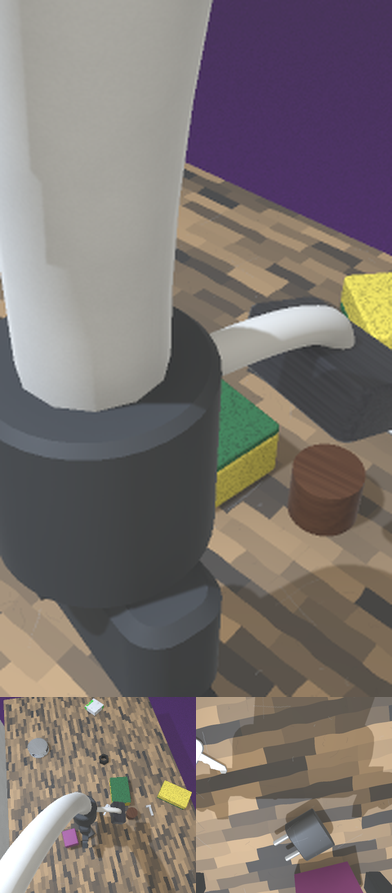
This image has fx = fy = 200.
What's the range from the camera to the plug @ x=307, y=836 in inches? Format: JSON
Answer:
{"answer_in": 6}
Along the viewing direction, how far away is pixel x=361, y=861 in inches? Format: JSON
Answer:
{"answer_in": 8}
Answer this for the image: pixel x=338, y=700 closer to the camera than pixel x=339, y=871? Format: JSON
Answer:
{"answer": true}
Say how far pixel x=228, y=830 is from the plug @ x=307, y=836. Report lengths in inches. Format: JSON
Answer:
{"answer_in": 3}
